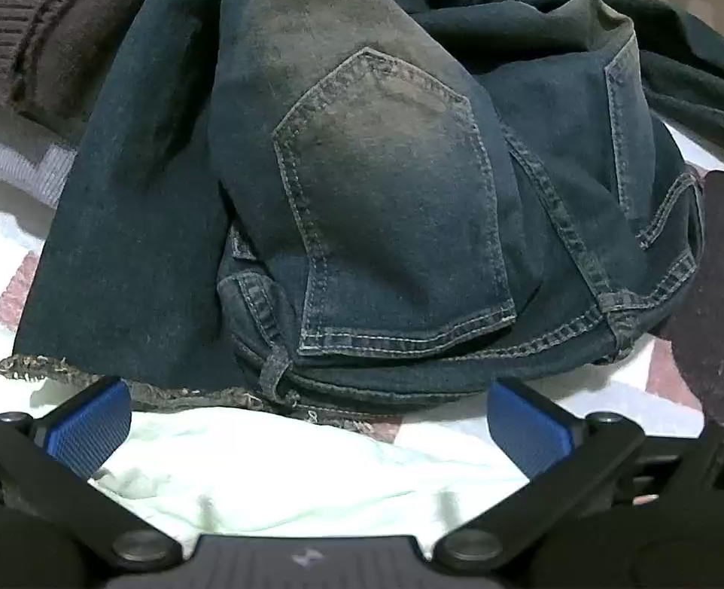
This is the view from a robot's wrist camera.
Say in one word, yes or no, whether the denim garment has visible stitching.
Yes

What is the distance between the camera and the surface at <162, 23>? Reply in plain English.
About 26.1 cm from the camera.

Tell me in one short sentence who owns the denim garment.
I can't tell from the photo who owns it.

Say the depth of the surface at <286, 55>. Reply in plain English.
Depth: 24.7 cm.

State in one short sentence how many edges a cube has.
A cube has twelve edges.

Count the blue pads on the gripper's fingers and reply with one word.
Two

Report the depth value at the jeans located at <375, 179>. Reply in plain English.
25.4 cm from the camera.

